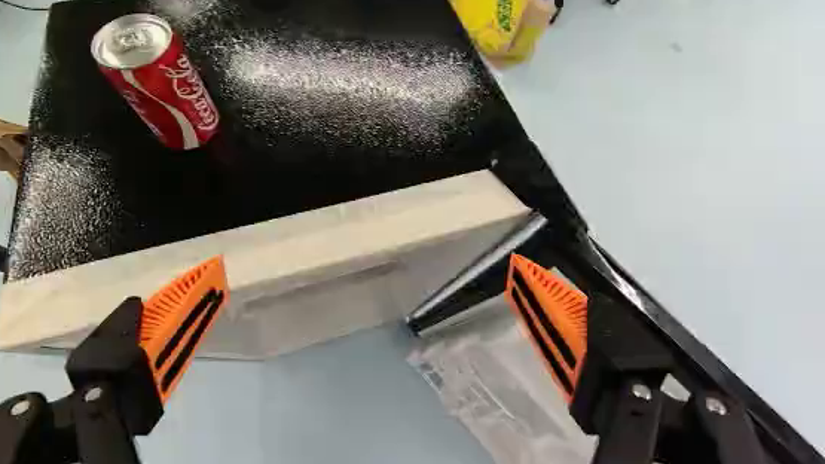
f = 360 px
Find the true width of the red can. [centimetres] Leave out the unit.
5.9
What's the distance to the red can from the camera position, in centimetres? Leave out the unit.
25.1
